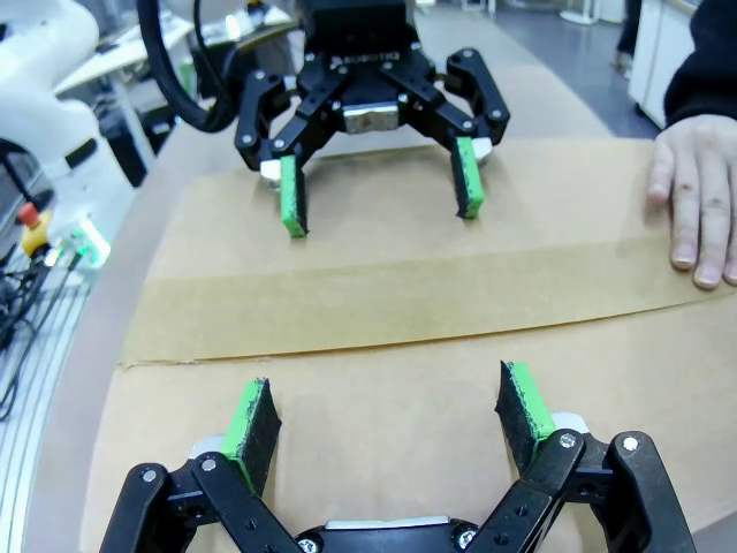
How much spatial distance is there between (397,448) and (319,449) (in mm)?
27

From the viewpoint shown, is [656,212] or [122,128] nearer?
[656,212]

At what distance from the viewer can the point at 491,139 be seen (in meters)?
0.22

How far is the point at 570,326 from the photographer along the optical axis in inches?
6.32

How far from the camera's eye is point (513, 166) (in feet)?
0.78

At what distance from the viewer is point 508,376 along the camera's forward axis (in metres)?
0.12

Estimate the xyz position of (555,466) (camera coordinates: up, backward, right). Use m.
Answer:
(-0.040, -0.081, 0.041)

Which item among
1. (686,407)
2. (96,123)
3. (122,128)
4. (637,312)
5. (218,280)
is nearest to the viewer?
(686,407)

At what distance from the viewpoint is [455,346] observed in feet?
0.53

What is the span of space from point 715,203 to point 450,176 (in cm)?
15.8

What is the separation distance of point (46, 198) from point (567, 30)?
4.49 metres

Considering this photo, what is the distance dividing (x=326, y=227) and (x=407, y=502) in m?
0.14

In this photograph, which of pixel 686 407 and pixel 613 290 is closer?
pixel 686 407

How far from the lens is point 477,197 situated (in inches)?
7.94

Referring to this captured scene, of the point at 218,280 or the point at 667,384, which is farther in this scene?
the point at 218,280

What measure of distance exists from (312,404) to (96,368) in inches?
10.34

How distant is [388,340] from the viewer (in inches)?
6.47

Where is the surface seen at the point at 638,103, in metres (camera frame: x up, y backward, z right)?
(1.133, -2.061, 1.675)

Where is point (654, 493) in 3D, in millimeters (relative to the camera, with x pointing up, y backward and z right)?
(-44, -66, 60)

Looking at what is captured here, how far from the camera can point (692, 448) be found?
0.12m

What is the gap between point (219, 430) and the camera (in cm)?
14.7

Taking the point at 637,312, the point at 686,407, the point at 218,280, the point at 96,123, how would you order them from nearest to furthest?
the point at 686,407
the point at 637,312
the point at 218,280
the point at 96,123

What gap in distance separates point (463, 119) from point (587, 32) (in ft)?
14.15
